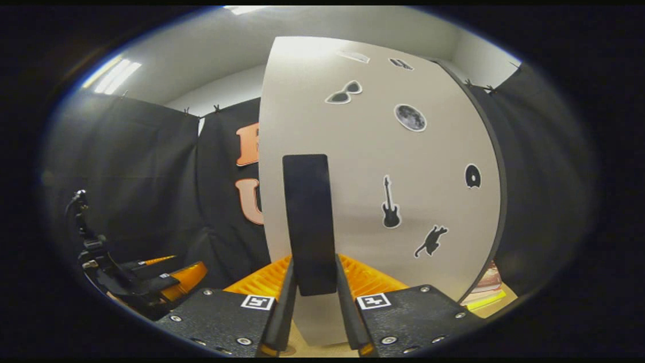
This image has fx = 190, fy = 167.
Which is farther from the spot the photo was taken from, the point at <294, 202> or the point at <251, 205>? the point at <251, 205>
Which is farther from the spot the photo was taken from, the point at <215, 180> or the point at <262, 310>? the point at <215, 180>
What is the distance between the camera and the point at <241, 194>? 73.0 cm
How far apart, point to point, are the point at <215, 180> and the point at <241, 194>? 18.2 cm
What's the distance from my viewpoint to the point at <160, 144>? 62.5 cm
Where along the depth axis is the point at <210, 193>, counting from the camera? 76.9 cm
